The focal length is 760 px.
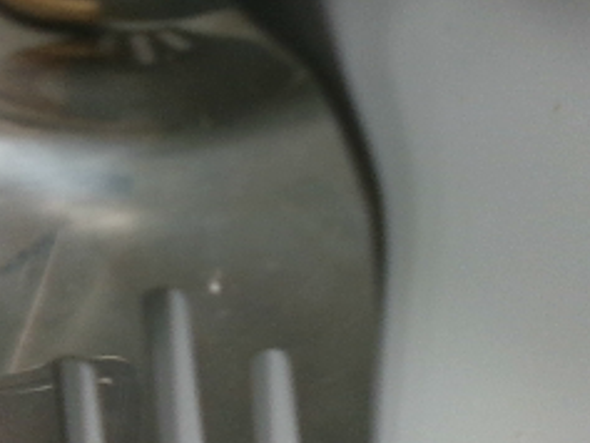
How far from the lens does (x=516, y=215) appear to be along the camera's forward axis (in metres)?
0.08

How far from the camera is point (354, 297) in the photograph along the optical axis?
0.08 m

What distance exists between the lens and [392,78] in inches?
2.77

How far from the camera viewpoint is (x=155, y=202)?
0.240 feet

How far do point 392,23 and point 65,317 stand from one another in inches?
1.70

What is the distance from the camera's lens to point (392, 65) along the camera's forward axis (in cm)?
7.0

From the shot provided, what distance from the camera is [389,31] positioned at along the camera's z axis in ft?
0.23

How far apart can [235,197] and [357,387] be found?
26mm

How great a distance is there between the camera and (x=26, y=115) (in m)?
0.07

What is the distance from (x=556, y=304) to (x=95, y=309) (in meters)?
0.05

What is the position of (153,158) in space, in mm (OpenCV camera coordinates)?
(-13, -6, 72)

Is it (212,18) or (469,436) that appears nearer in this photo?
(212,18)

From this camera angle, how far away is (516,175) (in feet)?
0.24

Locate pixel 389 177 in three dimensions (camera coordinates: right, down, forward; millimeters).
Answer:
(9, -4, 75)

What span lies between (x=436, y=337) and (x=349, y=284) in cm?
1.2

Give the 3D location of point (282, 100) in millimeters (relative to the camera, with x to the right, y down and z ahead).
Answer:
(-1, -11, 70)

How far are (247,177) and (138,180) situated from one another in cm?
1.0

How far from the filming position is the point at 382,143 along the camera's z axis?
0.07m
